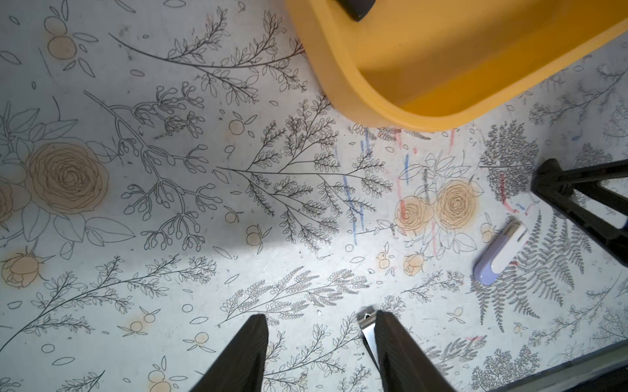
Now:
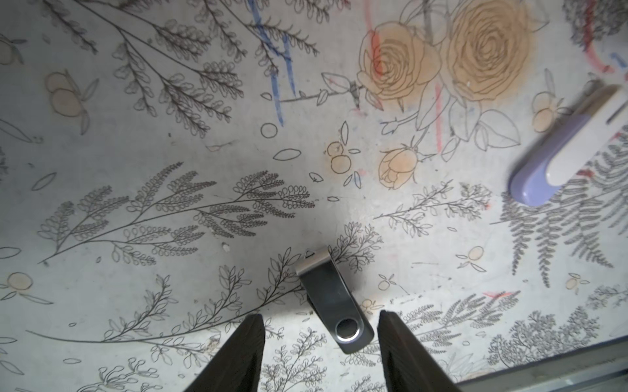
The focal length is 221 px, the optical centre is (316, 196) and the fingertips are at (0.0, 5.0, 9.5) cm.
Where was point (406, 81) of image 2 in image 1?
[417, 221]
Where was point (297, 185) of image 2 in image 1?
[361, 275]
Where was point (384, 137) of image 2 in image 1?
[406, 248]
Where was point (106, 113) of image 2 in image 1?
[271, 243]
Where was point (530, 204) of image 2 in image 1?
[485, 283]
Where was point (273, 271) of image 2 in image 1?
[344, 327]
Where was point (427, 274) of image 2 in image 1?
[431, 326]
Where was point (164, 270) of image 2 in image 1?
[282, 328]
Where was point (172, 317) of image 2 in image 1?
[281, 359]
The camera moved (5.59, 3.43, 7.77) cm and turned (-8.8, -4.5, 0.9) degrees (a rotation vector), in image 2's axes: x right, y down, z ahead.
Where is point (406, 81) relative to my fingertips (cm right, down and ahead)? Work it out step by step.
In image 1: (417, 221)
Lens distortion: small, but non-square pixels can throw off triangulation
Depth ≈ 8.9 cm
Right of the camera ≈ 3.6 cm
Down from the camera ≈ -4.3 cm
From the fingertips = (right, down, depth) - fingertips = (3.6, -4.3, 8.9) - (0.0, 5.0, 9.5) = (3.6, -9.3, -0.6) cm
Between the fingers? no
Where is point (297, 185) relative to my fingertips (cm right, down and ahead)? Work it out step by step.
In image 1: (361, 275)
Lens distortion: small
With the camera's turn undone = (361, 275) rotated by (8.8, 4.5, -0.9) degrees = (378, 239)
Disparity in x = 378 - 297 = 81 px
Pixels from centre = 378 - 316 = 62 px
Depth = (focal length × move right - pixels from centre × move ahead) / disparity = (221 × 5.59 - 62 × 7.77) / 81 = (1235.39 - 481.74) / 81 = 753.65 / 81 = 9.3 cm
Right of the camera = (x - centre x) × depth / focal length = (297 - 316) × 9.3 / 221 = -0.8 cm
Down from the camera = (y - centre y) × depth / focal length = (185 - 196) × 9.3 / 221 = -0.5 cm
From the fingertips = (right, down, depth) - fingertips = (-0.8, -0.5, 9.3) - (0.0, 5.0, 9.5) = (-0.8, -5.5, -0.2) cm
Between the fingers? no
